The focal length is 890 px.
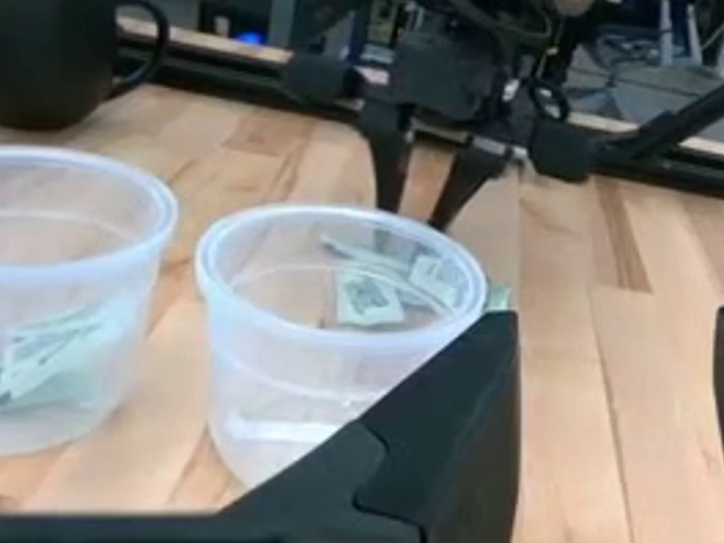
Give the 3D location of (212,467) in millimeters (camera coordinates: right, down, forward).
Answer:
(-52, 72, 353)

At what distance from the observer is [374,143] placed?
51.3 cm

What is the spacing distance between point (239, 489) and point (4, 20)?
1.193 ft

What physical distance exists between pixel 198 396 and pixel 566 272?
0.25 meters

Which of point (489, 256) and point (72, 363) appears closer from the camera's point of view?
point (72, 363)

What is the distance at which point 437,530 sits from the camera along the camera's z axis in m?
0.06

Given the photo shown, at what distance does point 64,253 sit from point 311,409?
0.460ft

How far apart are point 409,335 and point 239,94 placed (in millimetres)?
498

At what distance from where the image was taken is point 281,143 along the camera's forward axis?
26.33 inches

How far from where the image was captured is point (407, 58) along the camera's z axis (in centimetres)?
45.8

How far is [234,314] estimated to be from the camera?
0.990 ft

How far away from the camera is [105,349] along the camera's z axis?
34.3 centimetres

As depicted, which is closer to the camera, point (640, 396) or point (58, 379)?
point (58, 379)

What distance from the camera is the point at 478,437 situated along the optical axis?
7.4 cm

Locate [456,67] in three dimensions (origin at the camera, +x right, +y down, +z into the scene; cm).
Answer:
(4.9, -10.5, 45.2)

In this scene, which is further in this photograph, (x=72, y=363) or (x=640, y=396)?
(x=640, y=396)

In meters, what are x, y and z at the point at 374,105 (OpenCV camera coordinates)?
(0.008, -0.094, 0.506)

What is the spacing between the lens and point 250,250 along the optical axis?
0.35 meters

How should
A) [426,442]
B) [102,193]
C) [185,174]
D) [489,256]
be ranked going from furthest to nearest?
[185,174]
[489,256]
[102,193]
[426,442]

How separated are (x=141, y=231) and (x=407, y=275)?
0.338 ft

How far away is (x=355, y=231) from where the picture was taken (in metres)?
0.37

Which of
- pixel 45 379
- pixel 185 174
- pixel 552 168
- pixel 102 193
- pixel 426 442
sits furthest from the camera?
pixel 185 174

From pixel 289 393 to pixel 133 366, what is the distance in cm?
9.0
